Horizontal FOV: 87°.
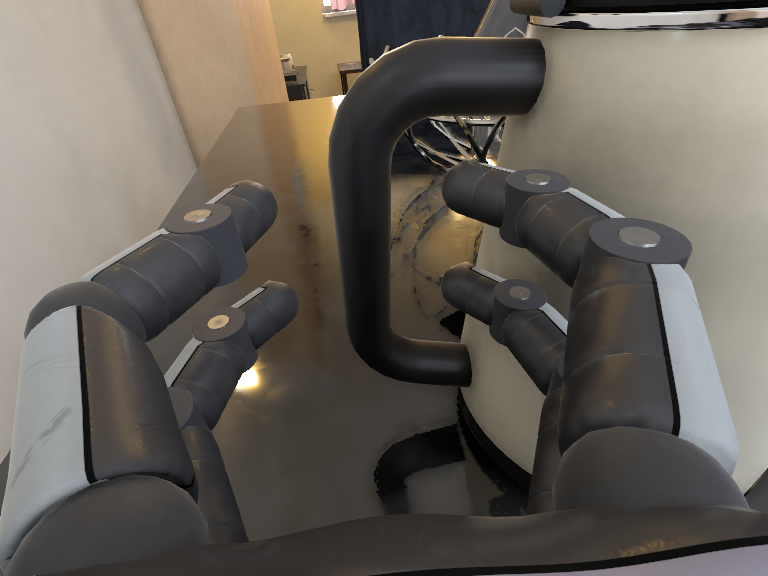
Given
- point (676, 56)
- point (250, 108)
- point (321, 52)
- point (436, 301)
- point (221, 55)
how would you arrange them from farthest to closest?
point (321, 52) → point (221, 55) → point (250, 108) → point (436, 301) → point (676, 56)

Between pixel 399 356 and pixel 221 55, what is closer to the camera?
pixel 399 356

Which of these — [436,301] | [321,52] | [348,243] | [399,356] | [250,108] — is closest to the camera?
[348,243]

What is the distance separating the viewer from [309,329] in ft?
1.023

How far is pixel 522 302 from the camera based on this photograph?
0.403ft

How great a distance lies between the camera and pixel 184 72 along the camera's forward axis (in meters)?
1.693

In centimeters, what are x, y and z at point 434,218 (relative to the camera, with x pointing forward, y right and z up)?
(44.4, 5.5, 7.6)

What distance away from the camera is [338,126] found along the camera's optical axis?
0.455 ft

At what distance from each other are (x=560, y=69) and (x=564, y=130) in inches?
0.70

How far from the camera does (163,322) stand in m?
0.085

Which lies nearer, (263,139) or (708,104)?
(708,104)

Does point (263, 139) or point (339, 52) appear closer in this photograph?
point (263, 139)

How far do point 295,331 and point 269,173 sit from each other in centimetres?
36.8

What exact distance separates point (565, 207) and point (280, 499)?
0.196 meters

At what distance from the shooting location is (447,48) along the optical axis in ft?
0.413

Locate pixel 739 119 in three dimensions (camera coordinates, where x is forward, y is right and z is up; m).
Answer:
(0.097, 0.086, 0.041)

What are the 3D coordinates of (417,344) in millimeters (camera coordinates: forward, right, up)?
(212, 18, -30)

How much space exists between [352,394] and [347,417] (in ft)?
0.057

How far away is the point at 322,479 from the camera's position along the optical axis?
0.214 meters

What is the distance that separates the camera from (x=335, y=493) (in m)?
0.208

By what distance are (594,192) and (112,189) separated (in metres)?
1.392

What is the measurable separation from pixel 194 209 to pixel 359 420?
6.84 inches

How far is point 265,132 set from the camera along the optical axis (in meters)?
0.791
